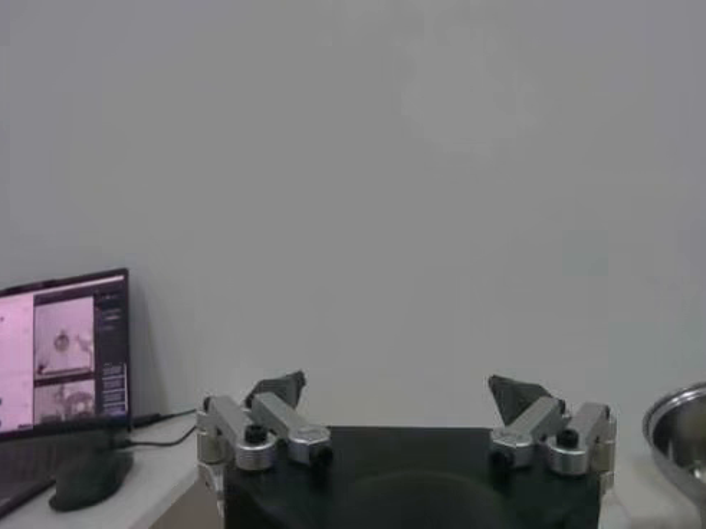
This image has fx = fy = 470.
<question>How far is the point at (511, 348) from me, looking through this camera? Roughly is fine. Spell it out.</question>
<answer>sixty-six centimetres</answer>
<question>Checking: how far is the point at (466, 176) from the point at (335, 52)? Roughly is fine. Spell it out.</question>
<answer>twenty-seven centimetres</answer>
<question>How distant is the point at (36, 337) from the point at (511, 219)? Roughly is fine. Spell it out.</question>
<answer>seventy-six centimetres</answer>
